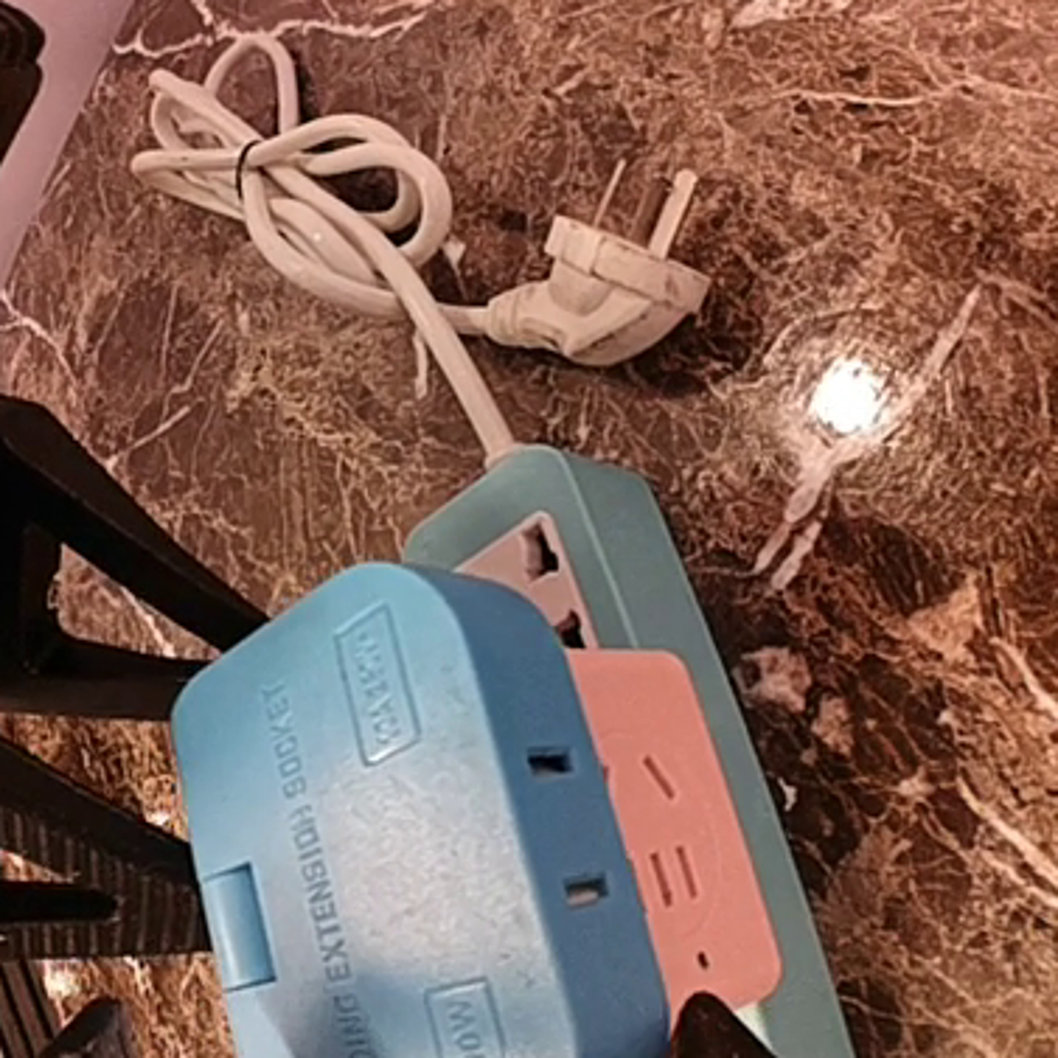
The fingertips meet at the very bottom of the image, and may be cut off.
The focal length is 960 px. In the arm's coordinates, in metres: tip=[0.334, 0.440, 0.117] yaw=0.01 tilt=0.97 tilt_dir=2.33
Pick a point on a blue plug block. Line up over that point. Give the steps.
Blue plug block: at (413, 910)
Where the gripper would land: (401, 1048)
Offset right in the image: about 0.008 m
Offset up in the image: about 0.017 m
Image right, in the arm's axes = (cos(yaw), sin(yaw)) = (cos(0.01), sin(0.01)) = (1.000, 0.010)
Image up, in the arm's axes = (-sin(yaw), cos(yaw)) = (-0.010, 1.000)
Move = offset right * image right + offset up * image up = 0.008 * (1.000, 0.010) + 0.017 * (-0.010, 1.000) = (0.008, 0.017) m
Goal = tip + move = (0.334, 0.440) + (0.008, 0.017) = (0.342, 0.457) m
Distance to move = sqrt(0.008^2 + 0.017^2) = 0.019 m
Lined up to begin with (within 0.02 m)? 0.019 < 0.02, so yes
